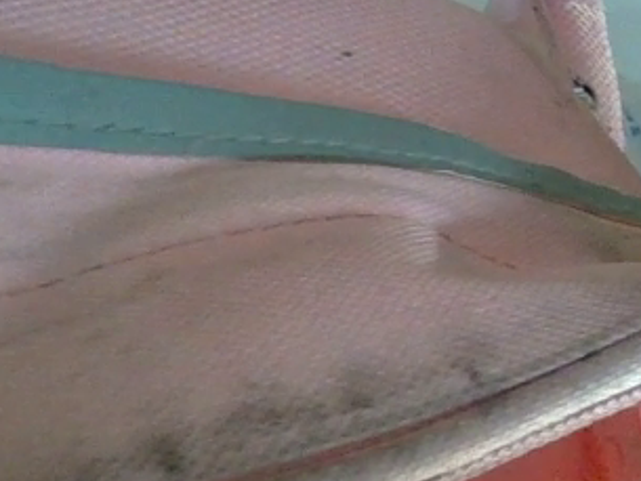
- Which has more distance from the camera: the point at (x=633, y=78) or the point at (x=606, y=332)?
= point at (x=633, y=78)
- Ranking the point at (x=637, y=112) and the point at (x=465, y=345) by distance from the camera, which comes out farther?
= point at (x=637, y=112)
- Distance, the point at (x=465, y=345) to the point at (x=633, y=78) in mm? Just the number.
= 339
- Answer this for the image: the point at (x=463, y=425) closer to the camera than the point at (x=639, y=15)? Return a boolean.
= True
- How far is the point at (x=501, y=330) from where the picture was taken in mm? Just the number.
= 91
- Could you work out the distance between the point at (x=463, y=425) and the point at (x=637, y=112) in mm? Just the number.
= 337
